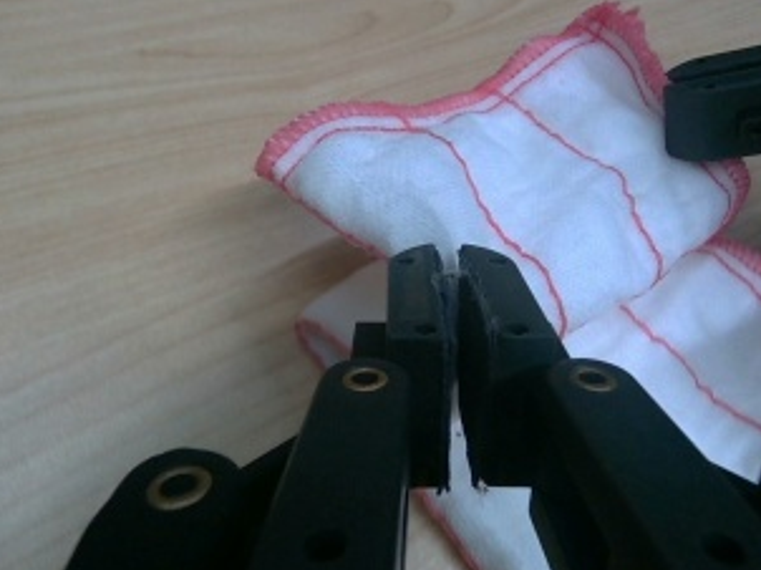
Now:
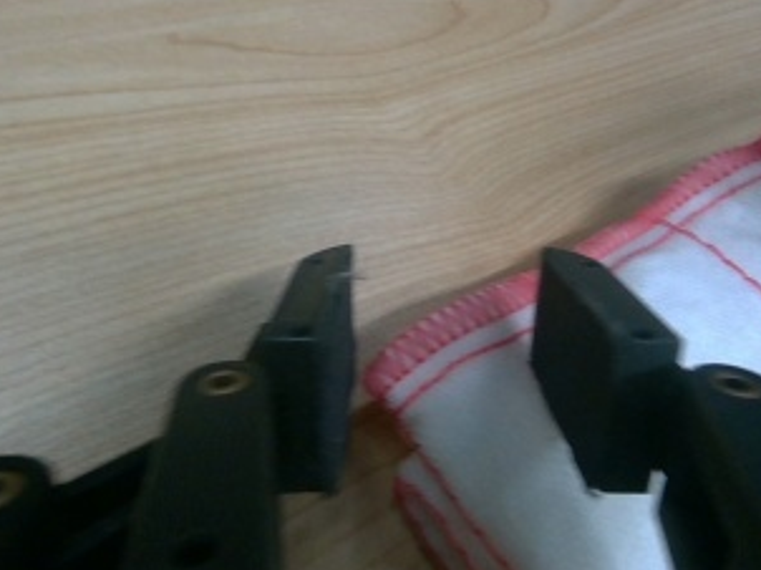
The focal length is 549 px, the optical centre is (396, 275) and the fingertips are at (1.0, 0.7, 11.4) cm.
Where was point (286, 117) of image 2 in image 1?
[227, 99]
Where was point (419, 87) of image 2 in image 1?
[336, 74]
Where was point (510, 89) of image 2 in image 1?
[414, 71]
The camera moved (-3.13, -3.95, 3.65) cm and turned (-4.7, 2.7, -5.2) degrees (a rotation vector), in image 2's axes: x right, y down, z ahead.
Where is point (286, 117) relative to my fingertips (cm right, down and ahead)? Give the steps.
Same point in image 1: (227, 99)
Lens distortion: small
Corrected for the turn = (227, 99) rotated by (4.7, -2.7, 5.2) degrees = (212, 28)
Shift in y = 28 - 117 = -89 px
Pixels from centre = 28 - 275 = -247 px
Depth = (focal length × move down - pixels from centre × move ahead) / shift = (549 × (-3.95) - (-247) × 3.65) / (-89) = (-2168.55 - (-901.55)) / (-89) = -1267 / (-89) = 14.2 cm
Right of the camera = (x - centre x) × depth / focal length = (286 - 396) × 14.2 / 549 = -2.8 cm
Down from the camera = (y - centre y) × depth / focal length = (117 - 275) × 14.2 / 549 = -4.1 cm
Offset = (right, down, depth) - fingertips = (-2.8, -4.1, 14.2) - (1.0, 0.7, 11.4) = (-3.8, -4.8, 2.8) cm
Would the fingertips close on that exact spot? no
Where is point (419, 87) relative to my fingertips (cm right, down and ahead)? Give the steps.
Same point in image 1: (336, 74)
Lens distortion: small
Corrected for the turn = (336, 74) rotated by (4.7, -2.7, 5.2) degrees = (328, 14)
Shift in x = 328 - 419 = -91 px
Pixels from centre = 328 - 396 = -68 px
Depth = (focal length × move right - pixels from centre × move ahead) / shift = (549 × (-3.13) - (-68) × 3.65) / (-91) = (-1718.37 - (-248.2)) / (-91) = -1470.17 / (-91) = 16.2 cm
Right of the camera = (x - centre x) × depth / focal length = (419 - 396) × 16.2 / 549 = 0.7 cm
Down from the camera = (y - centre y) × depth / focal length = (87 - 275) × 16.2 / 549 = -5.5 cm
Offset = (right, down, depth) - fingertips = (0.7, -5.5, 16.2) - (1.0, 0.7, 11.4) = (-0.3, -6.2, 4.8) cm
Would the fingertips close on that exact spot? no
